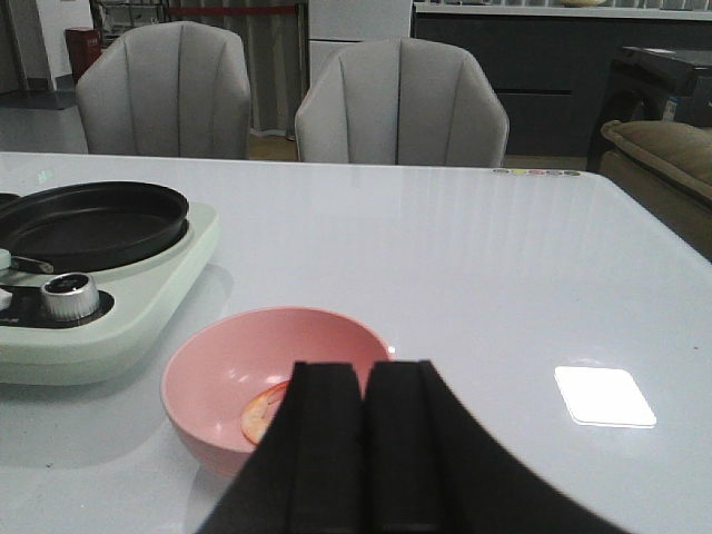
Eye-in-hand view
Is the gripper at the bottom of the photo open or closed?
It is closed.
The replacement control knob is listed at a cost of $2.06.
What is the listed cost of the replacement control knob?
$2.06
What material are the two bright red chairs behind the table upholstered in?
The two chairs behind the table are grey, not bright red.
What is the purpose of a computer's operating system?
An operating system manages the computer's hardware and provides services on which programs run.
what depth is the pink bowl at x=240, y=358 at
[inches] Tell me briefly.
About 14.6 inches from the camera.
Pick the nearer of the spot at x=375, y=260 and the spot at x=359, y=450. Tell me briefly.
The spot at x=359, y=450 is the nearer one.
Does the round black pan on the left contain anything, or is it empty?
The black pan appears to be empty.
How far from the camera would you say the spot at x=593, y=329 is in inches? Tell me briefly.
The depth is 19.0 inches.
